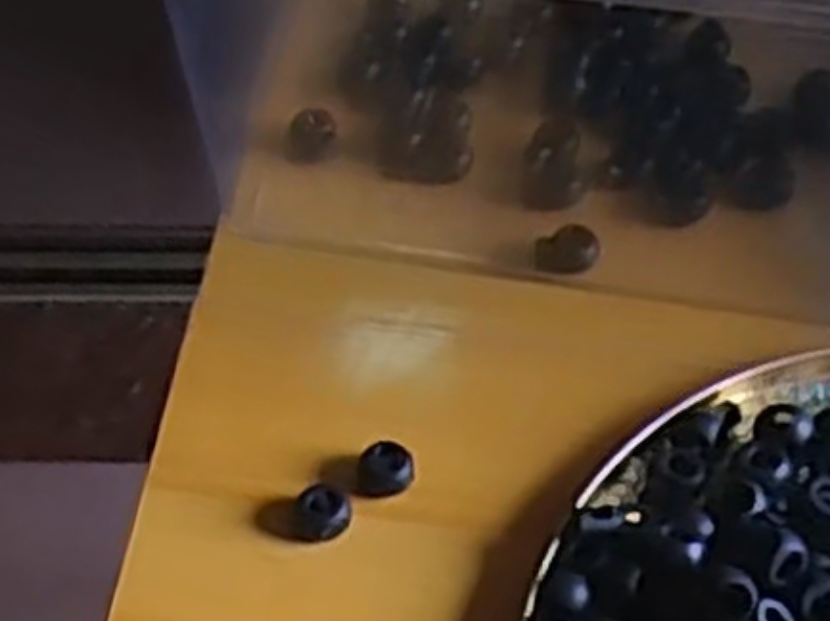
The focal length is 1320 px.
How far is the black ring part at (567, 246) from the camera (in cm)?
47.7
